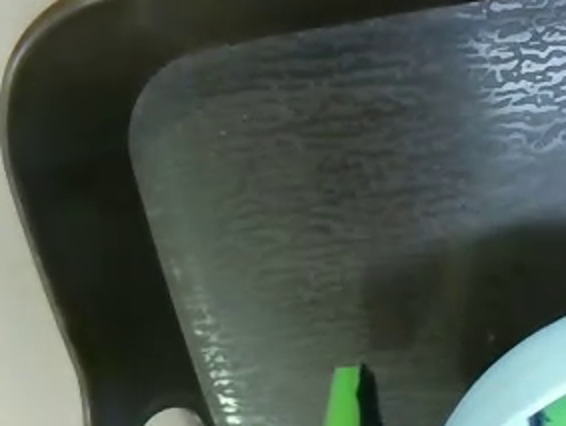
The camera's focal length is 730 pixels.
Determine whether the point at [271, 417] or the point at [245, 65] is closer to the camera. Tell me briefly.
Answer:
The closer one is the point at [245, 65].
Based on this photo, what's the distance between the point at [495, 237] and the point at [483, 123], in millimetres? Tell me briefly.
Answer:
Close to 28 millimeters.
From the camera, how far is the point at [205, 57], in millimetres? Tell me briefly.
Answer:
The point at [205, 57] sits about 145 millimeters away.
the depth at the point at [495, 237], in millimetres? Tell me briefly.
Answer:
About 165 millimeters.
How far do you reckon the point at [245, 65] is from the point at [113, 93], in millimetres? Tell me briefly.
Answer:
Roughly 28 millimeters in a straight line.
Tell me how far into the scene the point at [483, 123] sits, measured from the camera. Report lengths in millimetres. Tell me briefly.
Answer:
The depth is 154 millimeters.
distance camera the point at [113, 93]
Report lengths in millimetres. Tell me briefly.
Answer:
148 millimeters or so.
